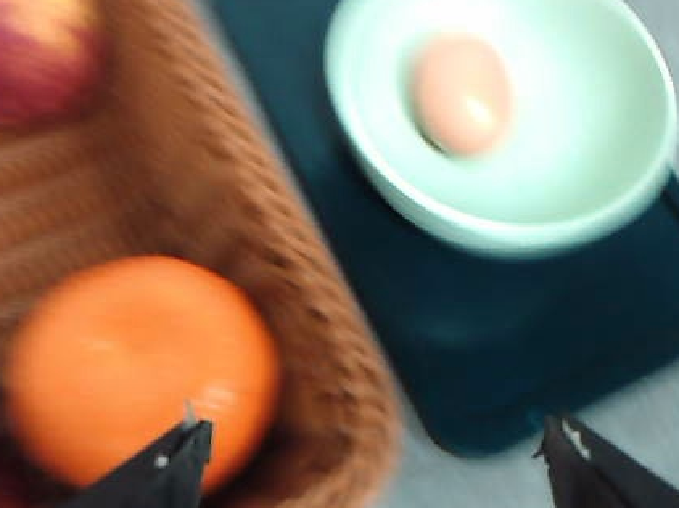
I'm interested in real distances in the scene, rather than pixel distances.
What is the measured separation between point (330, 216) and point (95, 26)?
4.68 inches

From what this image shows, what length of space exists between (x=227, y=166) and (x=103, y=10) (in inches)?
3.78

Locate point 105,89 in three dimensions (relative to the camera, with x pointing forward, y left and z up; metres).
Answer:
(0.319, 0.099, 0.070)

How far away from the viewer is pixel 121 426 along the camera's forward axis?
20.9 cm

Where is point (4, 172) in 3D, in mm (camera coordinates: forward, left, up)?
(304, 134, 33)

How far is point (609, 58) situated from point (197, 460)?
0.911 feet

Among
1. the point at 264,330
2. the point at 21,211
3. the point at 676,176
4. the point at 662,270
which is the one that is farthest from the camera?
the point at 676,176

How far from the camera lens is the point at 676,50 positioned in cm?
38.9

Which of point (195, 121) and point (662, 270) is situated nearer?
point (195, 121)

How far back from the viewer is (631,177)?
28.8 centimetres

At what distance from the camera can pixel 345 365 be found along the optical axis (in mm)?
230

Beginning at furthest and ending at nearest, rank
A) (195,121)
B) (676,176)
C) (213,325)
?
(676,176) > (195,121) > (213,325)

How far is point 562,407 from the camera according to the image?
0.293 metres

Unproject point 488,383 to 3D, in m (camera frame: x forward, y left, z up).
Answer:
(0.296, -0.061, -0.053)

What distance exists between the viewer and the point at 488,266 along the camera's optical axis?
321mm

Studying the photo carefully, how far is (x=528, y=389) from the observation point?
0.973 feet

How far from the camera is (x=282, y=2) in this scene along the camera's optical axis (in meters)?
0.369

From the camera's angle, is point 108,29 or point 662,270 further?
point 662,270

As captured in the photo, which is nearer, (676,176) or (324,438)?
(324,438)

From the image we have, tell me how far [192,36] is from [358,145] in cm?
7.4

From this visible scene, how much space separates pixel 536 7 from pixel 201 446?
0.918 ft

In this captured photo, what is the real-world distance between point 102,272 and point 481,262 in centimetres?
16.2

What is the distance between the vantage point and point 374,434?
220mm
